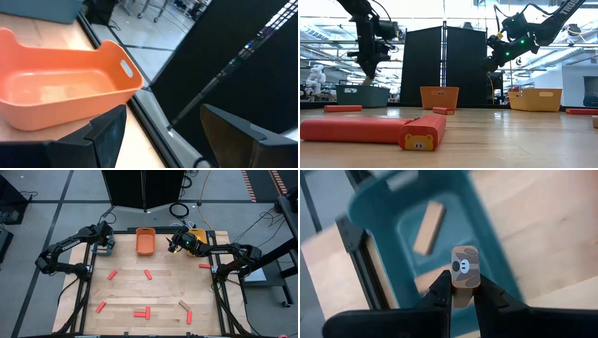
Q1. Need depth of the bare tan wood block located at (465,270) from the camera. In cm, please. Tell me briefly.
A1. Close to 8 cm.

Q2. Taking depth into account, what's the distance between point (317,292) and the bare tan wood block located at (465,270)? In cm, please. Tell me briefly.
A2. 33 cm or so.

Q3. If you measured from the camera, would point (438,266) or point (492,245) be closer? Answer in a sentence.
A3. It looks like point (492,245) is nearer.

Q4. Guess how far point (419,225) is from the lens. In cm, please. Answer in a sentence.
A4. It's 24 cm away.

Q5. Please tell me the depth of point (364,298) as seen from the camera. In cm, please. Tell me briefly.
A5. 26 cm or so.

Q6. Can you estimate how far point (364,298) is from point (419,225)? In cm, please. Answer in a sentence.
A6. It's about 16 cm.

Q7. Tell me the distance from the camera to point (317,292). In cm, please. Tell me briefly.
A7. About 28 cm from the camera.

